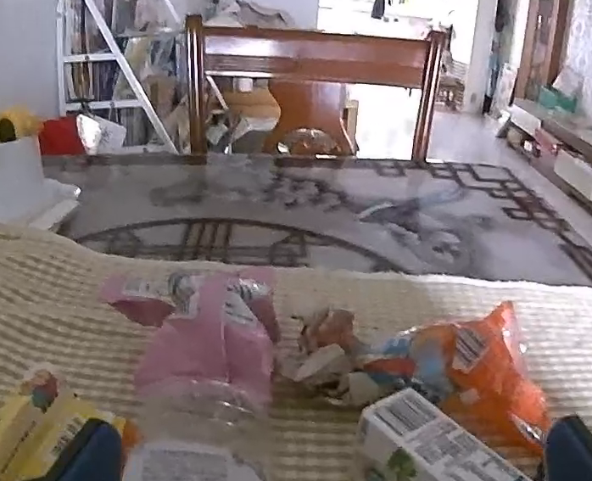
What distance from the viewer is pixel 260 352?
0.935 ft

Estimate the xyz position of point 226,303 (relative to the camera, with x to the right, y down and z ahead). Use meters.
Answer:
(-0.039, 0.035, 0.293)

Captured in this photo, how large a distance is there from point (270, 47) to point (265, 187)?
0.859 ft

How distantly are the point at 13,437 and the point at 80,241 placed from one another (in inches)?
12.54

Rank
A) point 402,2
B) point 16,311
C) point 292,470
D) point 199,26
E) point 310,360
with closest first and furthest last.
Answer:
point 292,470, point 310,360, point 16,311, point 199,26, point 402,2

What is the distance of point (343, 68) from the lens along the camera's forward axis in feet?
2.615

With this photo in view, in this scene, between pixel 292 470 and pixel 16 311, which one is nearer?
pixel 292 470

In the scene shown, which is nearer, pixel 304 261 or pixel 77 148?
pixel 304 261

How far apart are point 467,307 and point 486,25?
5.016m

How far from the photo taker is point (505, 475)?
0.209 m

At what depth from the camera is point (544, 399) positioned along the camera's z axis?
0.967 feet

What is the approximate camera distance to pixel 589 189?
2697mm

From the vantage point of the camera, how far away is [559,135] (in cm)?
312.4

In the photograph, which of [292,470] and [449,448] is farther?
[292,470]

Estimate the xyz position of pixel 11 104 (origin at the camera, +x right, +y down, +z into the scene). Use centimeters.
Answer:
(-55.4, -26.8, 88.4)

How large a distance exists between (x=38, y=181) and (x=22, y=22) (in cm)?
57.0

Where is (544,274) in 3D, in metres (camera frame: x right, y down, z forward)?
(0.255, 0.032, 0.493)

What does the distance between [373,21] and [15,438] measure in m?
5.238

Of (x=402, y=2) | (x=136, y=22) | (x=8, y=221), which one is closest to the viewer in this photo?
(x=8, y=221)

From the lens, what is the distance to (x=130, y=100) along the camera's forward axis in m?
1.126

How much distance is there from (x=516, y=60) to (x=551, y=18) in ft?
2.279

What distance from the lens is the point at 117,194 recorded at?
24.86 inches

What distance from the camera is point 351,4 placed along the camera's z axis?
4760 mm
